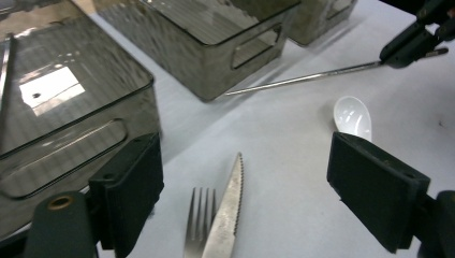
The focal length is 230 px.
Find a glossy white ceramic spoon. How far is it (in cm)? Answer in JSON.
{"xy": [351, 114], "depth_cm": 25.6}
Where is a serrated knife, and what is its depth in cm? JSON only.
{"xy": [221, 237], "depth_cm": 17.4}
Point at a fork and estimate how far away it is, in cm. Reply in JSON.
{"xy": [197, 227], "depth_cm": 18.5}
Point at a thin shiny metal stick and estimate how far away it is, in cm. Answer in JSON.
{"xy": [317, 76], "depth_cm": 27.6}
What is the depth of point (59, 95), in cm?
25.1
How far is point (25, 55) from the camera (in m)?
0.282
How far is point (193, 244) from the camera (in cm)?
18.0
